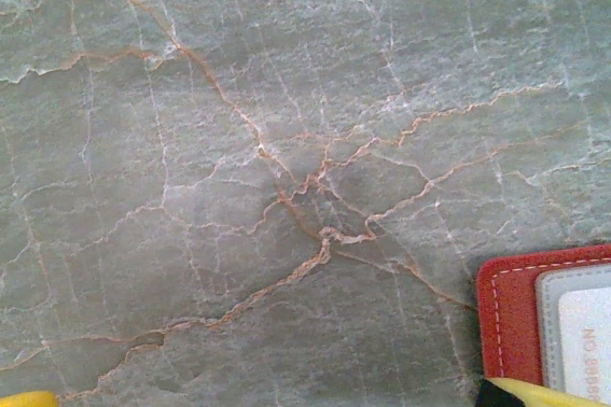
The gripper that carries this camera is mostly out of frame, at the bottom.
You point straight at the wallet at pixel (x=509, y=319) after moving 62 mm right and 8 mm up.
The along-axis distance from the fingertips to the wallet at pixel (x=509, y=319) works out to 20 mm.
